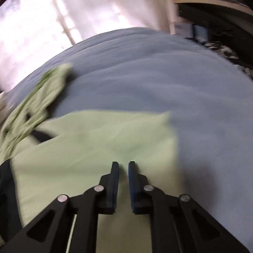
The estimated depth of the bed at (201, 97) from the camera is 14.4 centimeters.
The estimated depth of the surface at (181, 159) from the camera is 10.3 centimeters.
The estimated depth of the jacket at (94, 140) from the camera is 13.3 centimeters.
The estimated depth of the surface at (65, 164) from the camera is 11.5 centimeters.
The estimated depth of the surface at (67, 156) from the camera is 12.2 centimeters.
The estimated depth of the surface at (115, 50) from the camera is 33.2 centimeters.
